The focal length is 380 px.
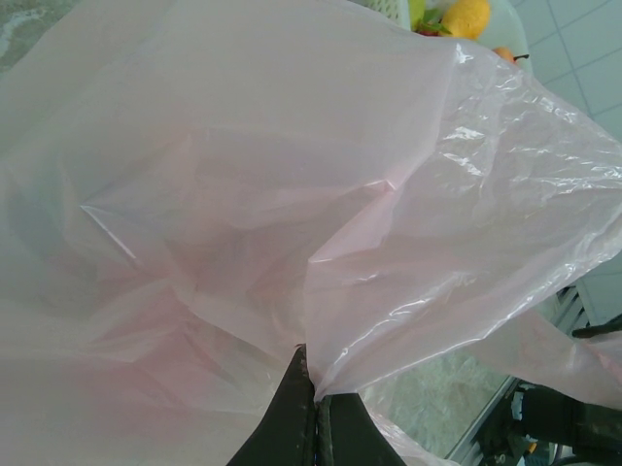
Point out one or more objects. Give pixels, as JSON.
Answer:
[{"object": "pink film", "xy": [292, 194]}]

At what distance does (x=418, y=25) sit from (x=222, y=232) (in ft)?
1.195

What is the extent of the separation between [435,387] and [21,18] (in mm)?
497

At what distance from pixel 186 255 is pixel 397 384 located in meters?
0.261

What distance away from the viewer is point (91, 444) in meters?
0.229

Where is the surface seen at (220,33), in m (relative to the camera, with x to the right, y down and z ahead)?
(-0.062, -0.139, 0.261)

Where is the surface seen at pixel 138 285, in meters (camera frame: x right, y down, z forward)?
(-0.117, 0.035, 0.259)

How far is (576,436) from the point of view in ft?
1.387

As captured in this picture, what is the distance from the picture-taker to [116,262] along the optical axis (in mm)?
255

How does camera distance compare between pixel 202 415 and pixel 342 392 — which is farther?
pixel 202 415

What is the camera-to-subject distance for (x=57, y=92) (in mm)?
259

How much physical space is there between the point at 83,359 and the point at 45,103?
0.172m

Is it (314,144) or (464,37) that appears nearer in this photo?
(314,144)

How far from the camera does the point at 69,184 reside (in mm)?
247

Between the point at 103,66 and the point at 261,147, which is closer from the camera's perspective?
the point at 261,147

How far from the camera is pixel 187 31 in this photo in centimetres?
26.5

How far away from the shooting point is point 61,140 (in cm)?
24.9

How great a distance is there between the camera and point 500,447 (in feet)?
1.519
